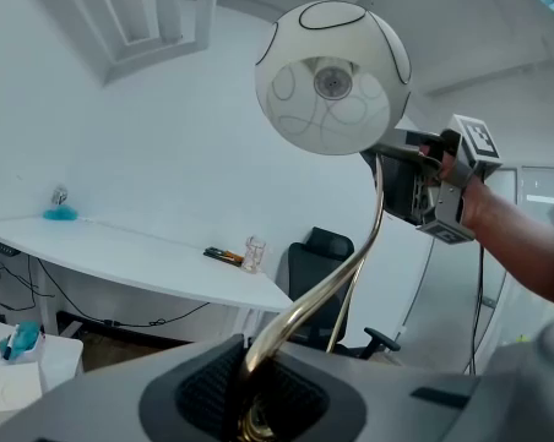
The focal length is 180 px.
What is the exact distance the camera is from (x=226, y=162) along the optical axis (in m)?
1.04

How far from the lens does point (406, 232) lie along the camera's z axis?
1.77m

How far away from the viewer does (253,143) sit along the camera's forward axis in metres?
1.10

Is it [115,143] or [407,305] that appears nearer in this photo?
[115,143]

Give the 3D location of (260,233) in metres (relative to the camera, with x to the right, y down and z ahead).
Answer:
(-0.102, 0.076, 1.149)

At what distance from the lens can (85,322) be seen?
701mm

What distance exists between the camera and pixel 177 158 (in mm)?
924

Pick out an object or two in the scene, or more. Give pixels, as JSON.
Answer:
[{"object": "shade", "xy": [331, 77]}, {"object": "stem", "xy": [310, 305]}]

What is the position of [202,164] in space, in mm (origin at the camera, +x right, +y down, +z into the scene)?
(-410, -330, 985)

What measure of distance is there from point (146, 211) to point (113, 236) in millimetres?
266

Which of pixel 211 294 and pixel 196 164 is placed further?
pixel 196 164

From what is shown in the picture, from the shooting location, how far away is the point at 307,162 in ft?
4.09

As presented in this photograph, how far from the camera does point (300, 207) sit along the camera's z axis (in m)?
1.25

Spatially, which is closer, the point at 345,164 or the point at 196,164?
the point at 196,164

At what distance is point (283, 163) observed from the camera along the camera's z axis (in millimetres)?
1183

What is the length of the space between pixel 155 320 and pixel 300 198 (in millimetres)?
1260

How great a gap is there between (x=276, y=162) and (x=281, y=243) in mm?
518

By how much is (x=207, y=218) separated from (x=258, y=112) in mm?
739
